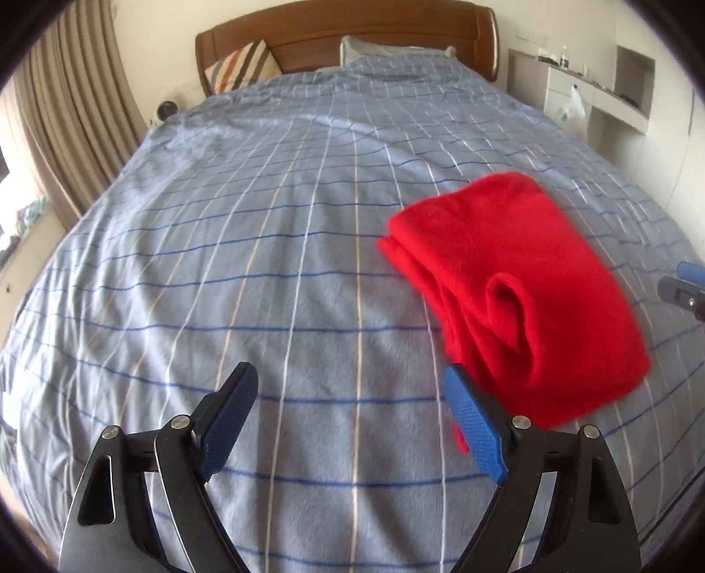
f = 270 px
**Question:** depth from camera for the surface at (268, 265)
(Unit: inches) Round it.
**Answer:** 9 in, roughly.

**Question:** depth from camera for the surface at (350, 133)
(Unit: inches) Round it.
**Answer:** 17 in, roughly.

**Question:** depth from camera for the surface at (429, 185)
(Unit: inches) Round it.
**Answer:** 12 in, roughly.

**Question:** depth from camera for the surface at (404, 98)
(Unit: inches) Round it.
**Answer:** 27 in, roughly.

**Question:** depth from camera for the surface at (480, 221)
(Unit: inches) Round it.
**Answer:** 9 in, roughly.

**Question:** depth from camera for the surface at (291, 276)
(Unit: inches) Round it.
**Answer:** 9 in, roughly.

